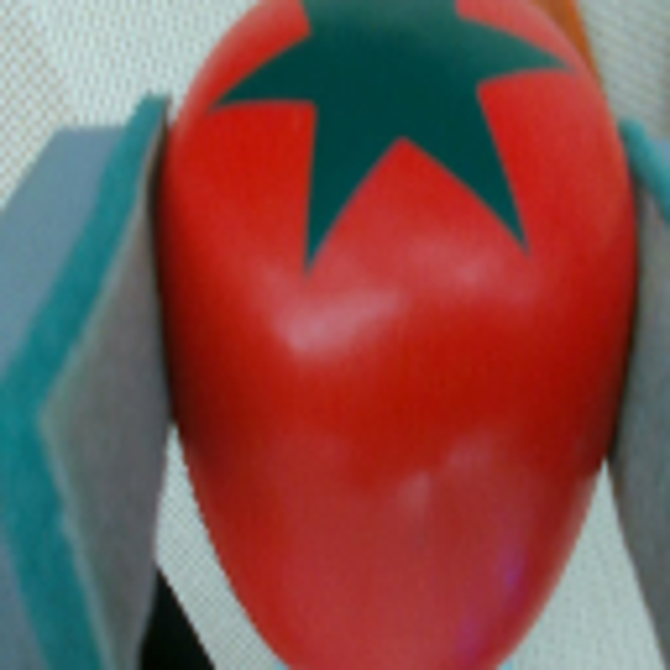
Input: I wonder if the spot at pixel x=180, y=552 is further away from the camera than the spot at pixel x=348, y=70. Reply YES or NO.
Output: YES.
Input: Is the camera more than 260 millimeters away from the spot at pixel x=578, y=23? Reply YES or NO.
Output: NO.
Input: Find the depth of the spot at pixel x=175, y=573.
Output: Looks like 178 millimeters.
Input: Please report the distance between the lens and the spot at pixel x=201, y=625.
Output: Close to 181 millimeters.
